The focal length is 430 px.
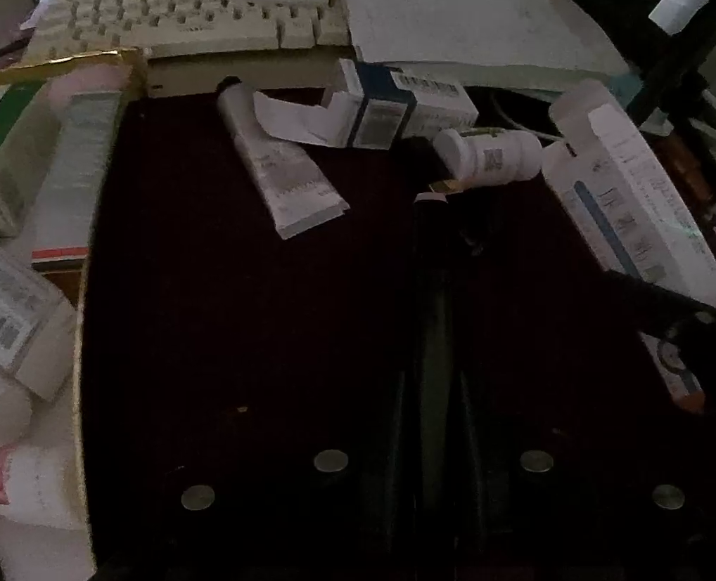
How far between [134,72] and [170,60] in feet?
0.18

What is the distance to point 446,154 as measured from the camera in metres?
0.20

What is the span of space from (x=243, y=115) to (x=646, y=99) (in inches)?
9.86

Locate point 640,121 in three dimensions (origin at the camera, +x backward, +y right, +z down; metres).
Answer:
(-0.235, 0.190, -0.118)

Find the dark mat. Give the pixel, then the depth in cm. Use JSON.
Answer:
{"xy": [224, 312], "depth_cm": 16.1}

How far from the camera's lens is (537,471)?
76mm

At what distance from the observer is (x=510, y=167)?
207mm

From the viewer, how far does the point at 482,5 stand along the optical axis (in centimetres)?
25.9

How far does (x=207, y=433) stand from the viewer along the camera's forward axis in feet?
0.45

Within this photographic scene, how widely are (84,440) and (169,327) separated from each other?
0.06m

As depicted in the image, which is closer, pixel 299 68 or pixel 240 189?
pixel 240 189

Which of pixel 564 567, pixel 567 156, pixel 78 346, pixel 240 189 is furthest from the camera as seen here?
pixel 240 189

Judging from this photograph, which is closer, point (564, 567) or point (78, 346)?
point (564, 567)

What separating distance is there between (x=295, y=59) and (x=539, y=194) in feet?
0.56

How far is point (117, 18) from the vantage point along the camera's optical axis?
213 mm

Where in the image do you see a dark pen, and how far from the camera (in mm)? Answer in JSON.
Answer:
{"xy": [435, 382], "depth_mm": 112}

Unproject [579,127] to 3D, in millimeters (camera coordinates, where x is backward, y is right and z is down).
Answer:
(-142, 83, -63)

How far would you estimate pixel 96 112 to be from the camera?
0.15m

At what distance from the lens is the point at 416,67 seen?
0.23 metres
